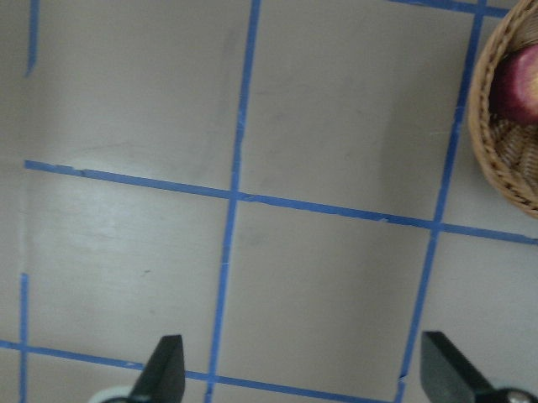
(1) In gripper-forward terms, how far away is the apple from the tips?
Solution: 245 mm
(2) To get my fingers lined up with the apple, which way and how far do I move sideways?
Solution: 228 mm right
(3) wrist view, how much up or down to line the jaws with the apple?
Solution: 149 mm up
